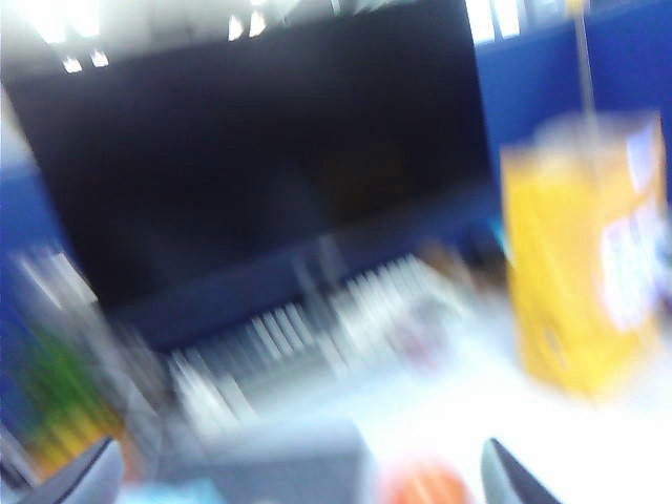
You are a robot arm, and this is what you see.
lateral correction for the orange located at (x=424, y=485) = right
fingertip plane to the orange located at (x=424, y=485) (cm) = 17.5
